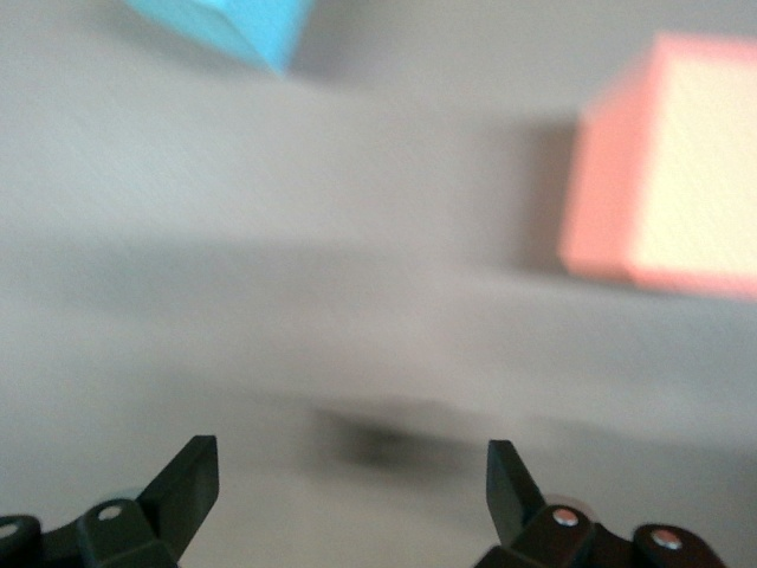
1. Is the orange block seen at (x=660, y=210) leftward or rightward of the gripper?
Right.
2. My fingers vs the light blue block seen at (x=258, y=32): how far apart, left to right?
Left 32 mm.
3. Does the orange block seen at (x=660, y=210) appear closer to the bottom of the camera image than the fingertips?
No.
